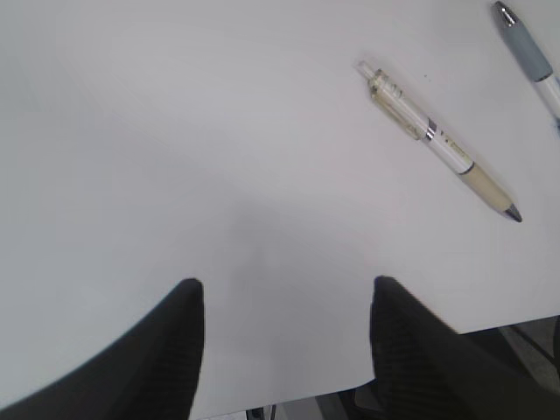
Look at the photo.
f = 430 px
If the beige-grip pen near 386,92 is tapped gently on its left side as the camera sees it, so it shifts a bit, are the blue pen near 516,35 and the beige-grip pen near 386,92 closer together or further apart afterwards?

closer together

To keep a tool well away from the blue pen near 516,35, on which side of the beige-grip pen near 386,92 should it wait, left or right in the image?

left

